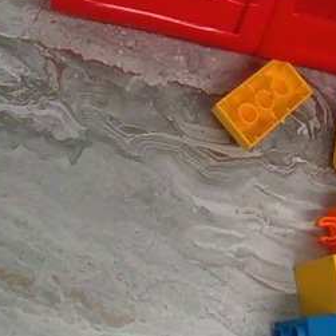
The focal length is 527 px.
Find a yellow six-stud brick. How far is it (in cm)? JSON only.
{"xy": [263, 103], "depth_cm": 31.5}
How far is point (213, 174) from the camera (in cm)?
31.1
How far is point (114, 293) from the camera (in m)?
0.274
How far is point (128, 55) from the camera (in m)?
0.309
